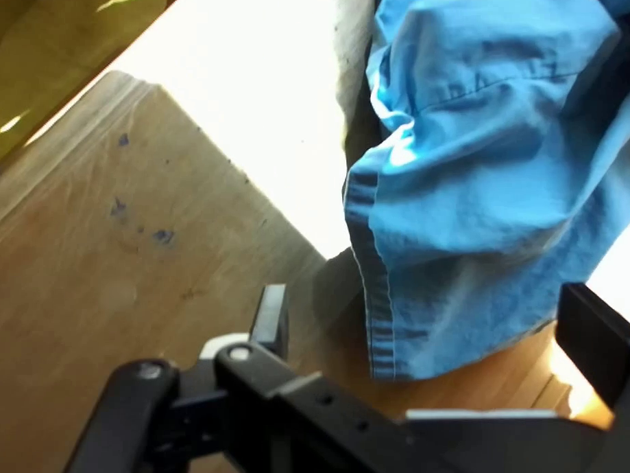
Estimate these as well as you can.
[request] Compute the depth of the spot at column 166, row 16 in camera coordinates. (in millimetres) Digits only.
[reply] 242
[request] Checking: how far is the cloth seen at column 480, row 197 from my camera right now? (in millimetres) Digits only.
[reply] 261
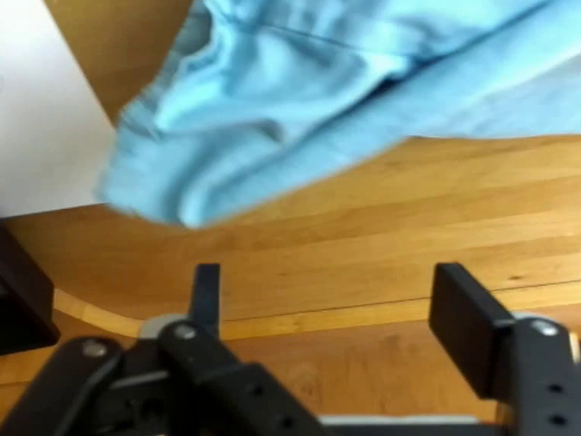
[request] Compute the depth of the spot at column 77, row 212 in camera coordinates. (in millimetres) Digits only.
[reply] 384
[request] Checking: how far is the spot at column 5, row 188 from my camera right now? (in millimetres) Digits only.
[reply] 357
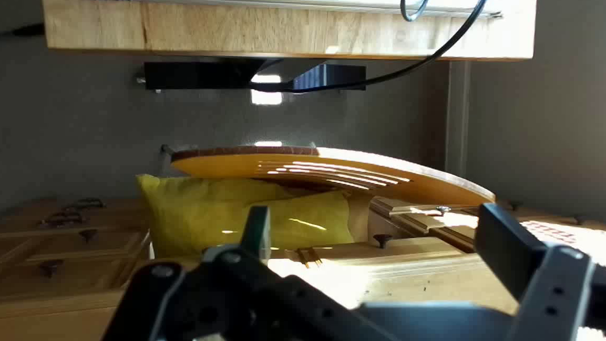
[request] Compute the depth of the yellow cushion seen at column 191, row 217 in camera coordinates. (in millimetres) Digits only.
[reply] 711
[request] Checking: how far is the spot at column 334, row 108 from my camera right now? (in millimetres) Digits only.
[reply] 1315
